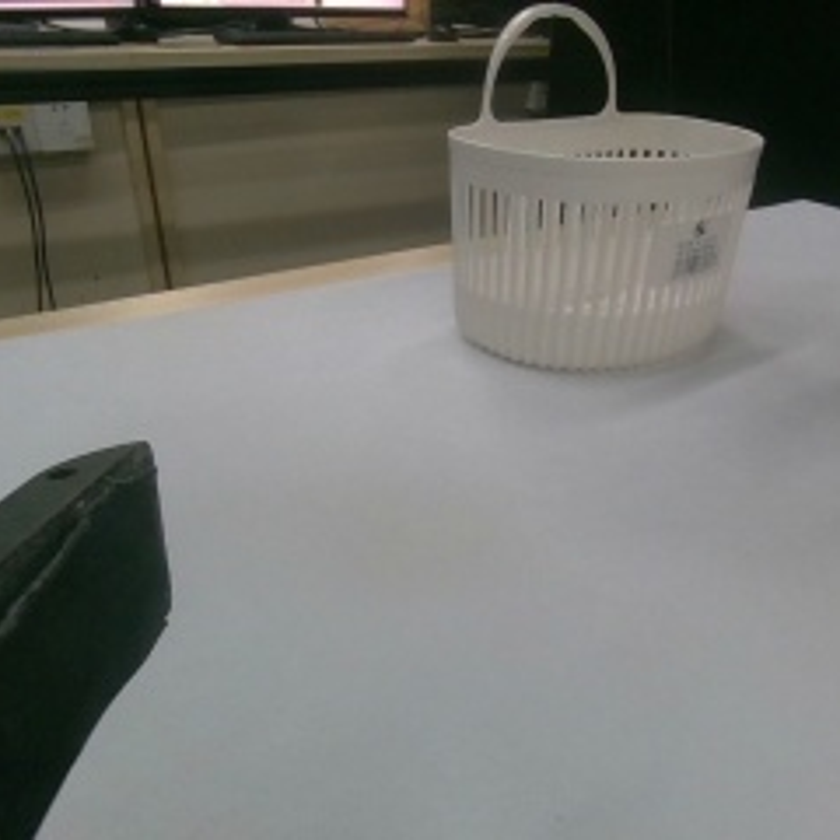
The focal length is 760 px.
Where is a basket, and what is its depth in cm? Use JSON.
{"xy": [603, 236], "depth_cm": 33.4}
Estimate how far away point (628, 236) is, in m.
0.332
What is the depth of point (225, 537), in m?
0.257
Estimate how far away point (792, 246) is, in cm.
55.6
